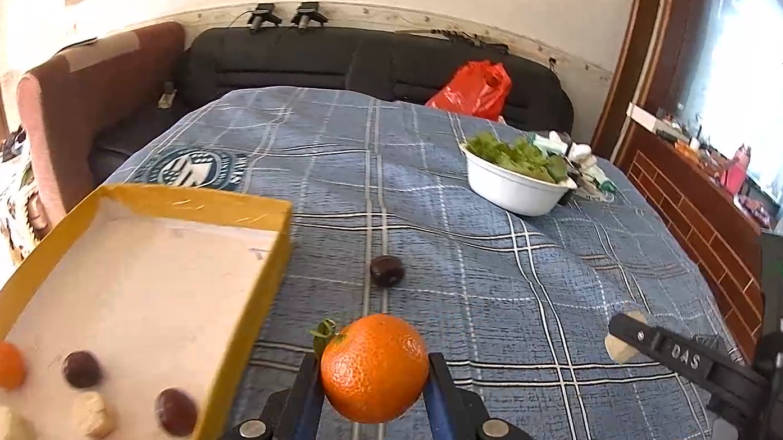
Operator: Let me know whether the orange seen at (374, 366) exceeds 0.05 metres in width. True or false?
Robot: false
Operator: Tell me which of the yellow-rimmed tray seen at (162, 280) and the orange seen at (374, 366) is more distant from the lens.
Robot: yellow-rimmed tray
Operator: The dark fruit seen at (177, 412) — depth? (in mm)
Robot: 156
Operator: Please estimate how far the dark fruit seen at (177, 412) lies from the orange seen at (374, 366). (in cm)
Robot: 13.2
